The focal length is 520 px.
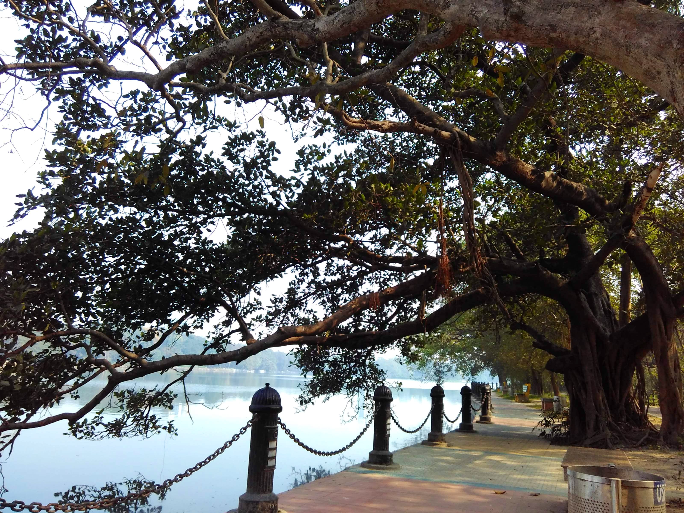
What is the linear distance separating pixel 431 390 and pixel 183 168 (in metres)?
7.03

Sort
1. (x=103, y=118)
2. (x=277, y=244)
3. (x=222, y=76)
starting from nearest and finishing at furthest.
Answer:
(x=222, y=76) < (x=103, y=118) < (x=277, y=244)

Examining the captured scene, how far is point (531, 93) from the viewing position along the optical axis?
666 cm

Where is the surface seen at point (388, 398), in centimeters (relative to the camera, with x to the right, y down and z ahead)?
(73, 221, 809)

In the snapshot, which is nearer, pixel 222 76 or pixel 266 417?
pixel 266 417

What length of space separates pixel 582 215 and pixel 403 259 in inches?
252

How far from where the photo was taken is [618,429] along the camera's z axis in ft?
34.0

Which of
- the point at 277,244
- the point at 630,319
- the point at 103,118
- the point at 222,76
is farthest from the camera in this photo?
the point at 630,319

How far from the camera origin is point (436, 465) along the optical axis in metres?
8.32

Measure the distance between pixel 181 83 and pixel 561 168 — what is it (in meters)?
7.30

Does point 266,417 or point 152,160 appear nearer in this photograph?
point 266,417

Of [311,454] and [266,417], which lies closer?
[266,417]

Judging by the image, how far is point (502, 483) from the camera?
7.10 meters

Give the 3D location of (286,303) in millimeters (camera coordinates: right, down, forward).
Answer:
(-1151, 975, 10773)

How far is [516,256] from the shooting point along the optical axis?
11.0 meters

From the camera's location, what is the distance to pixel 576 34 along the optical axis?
3066 millimetres

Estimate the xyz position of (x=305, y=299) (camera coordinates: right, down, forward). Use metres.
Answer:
(-0.77, 0.92, 11.05)

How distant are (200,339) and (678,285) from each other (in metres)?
52.6

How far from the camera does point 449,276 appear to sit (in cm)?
713

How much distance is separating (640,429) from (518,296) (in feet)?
12.0

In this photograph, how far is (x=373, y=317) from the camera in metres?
11.8

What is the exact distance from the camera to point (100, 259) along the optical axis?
7773 millimetres

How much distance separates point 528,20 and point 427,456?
25.2 feet
